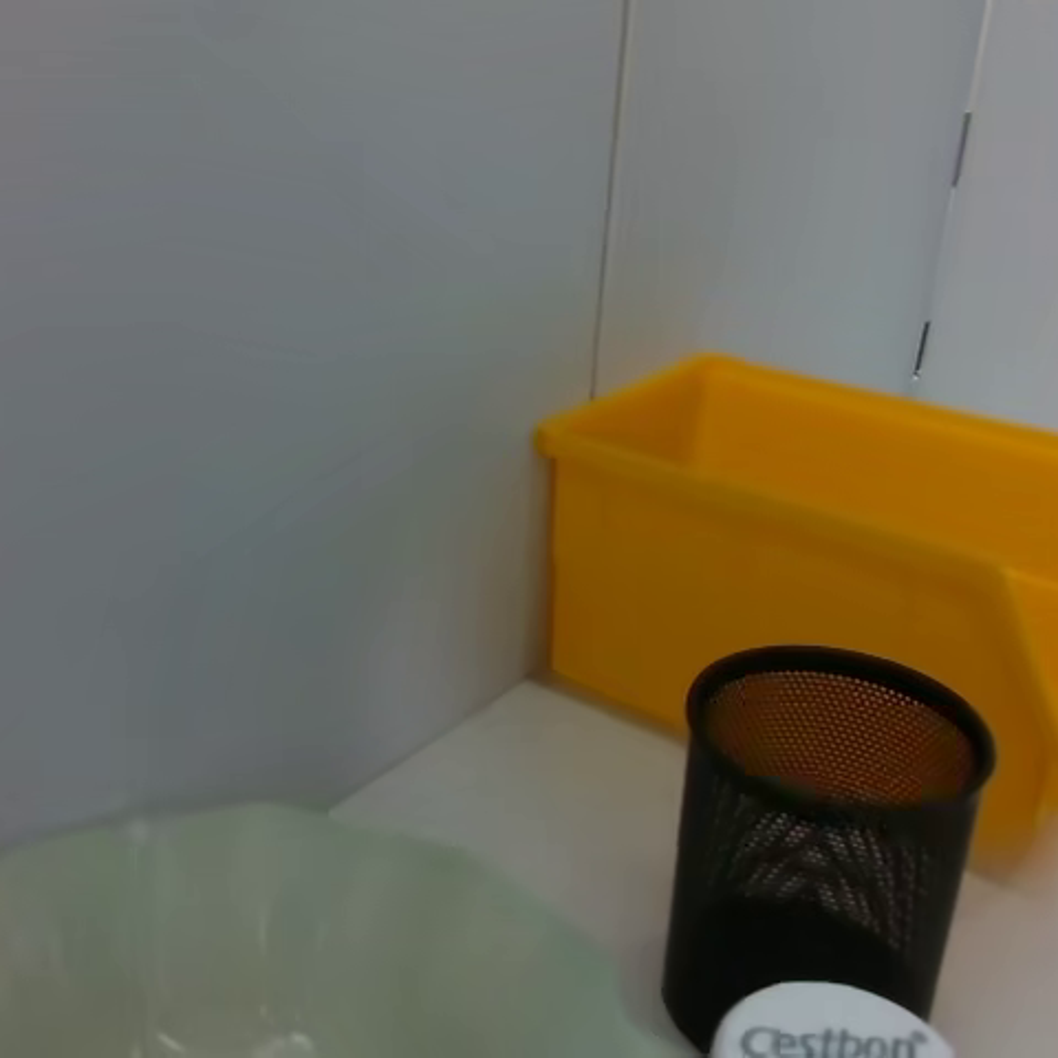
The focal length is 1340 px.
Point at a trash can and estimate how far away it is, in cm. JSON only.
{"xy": [860, 552], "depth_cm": 46.5}
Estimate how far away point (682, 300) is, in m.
0.605
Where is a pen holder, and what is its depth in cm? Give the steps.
Pixel: (834, 873)
Endpoints: (679, 842), (965, 866)
Size in pixels = sqrt((965 - 679)^2 + (866 - 842)^2) = 287 px
True size ≈ 7.6 cm
Distance from the camera = focal length * true size / size in pixels = 1340 * 7.6 / 287 = 35.5 cm
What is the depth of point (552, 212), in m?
0.503
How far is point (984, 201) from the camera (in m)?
0.838
